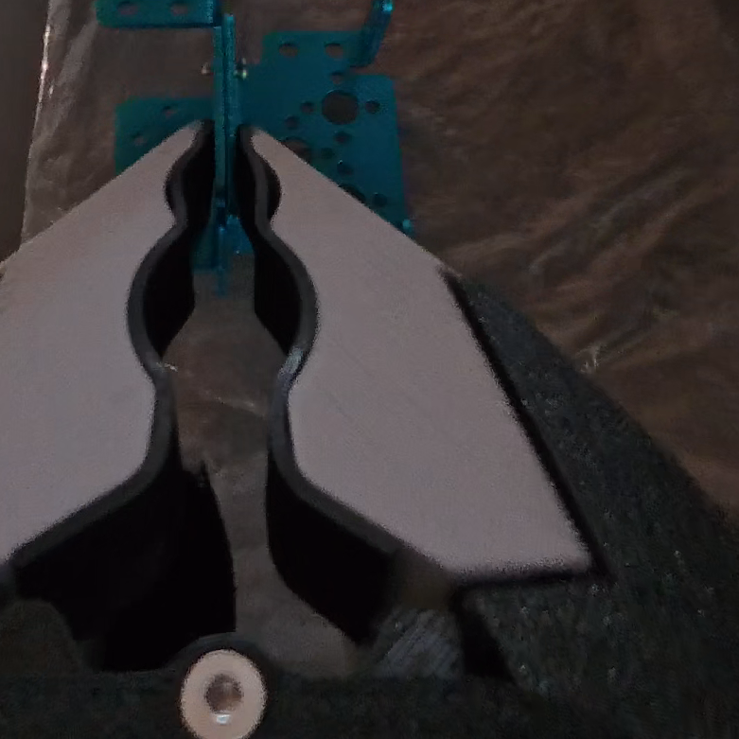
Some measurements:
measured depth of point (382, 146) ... 15.8 centimetres
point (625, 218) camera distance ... 16.4 centimetres
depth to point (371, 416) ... 8.1 centimetres
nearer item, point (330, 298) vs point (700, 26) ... point (330, 298)
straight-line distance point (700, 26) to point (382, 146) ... 7.3 centimetres
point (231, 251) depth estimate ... 14.8 centimetres
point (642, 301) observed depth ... 16.2 centimetres
